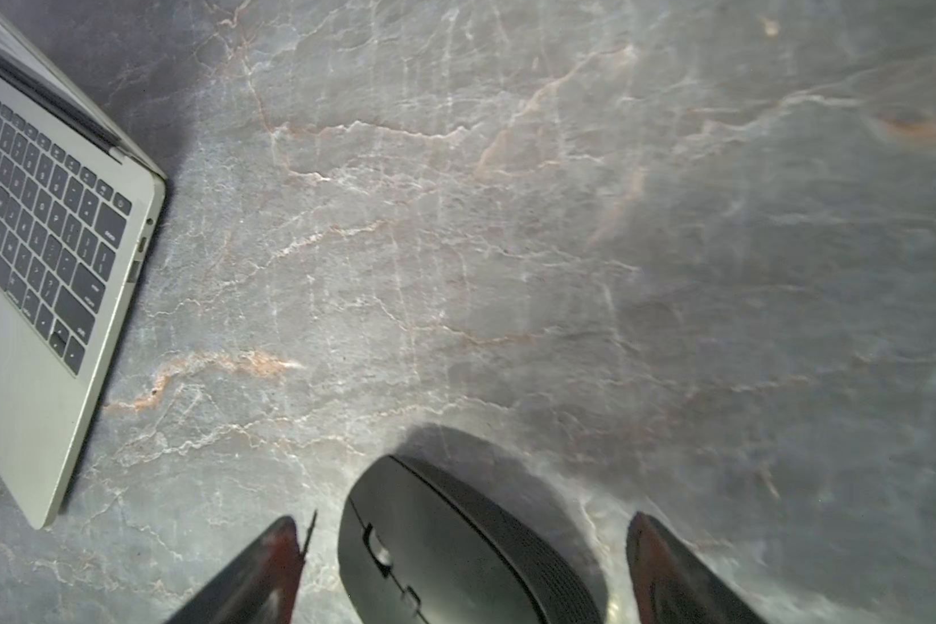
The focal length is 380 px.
how far from the flat oval black mouse at 463,587 are the gripper tips right now
A rough figure will do.
Answer: 1 in
